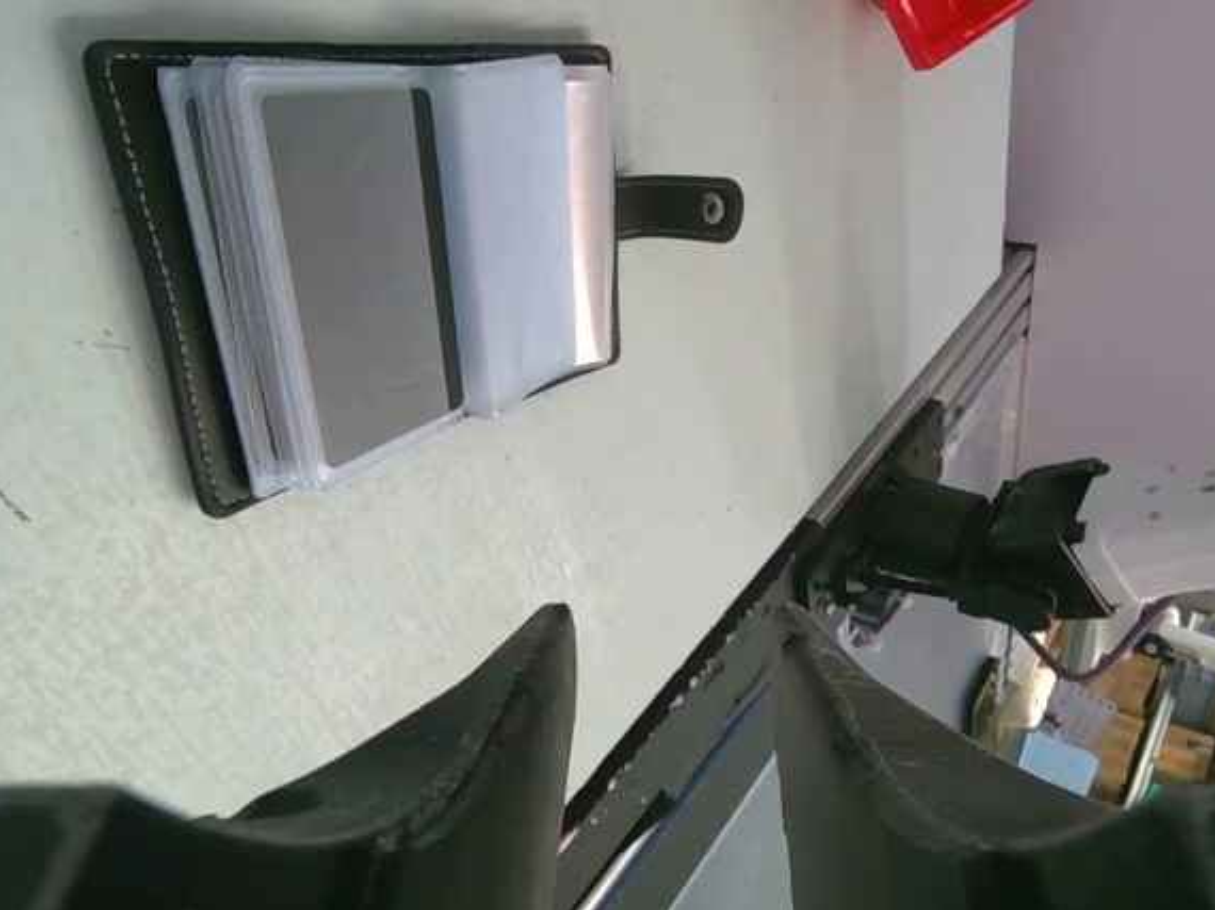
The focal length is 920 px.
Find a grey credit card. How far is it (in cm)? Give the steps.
Position in the image: (352, 143)
Edge pixels: (342, 89), (400, 438)
Size in the image = sqrt((400 - 342)^2 + (438 - 89)^2) = 354 px
True size ≈ 8.6 cm
Depth = focal length * true size / size in the image = 920 * 8.6 / 354 = 22.4 cm
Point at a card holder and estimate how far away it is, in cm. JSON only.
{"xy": [666, 207], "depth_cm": 31.5}
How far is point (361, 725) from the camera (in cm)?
28.5
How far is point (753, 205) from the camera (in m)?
0.395
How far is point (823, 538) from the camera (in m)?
0.531
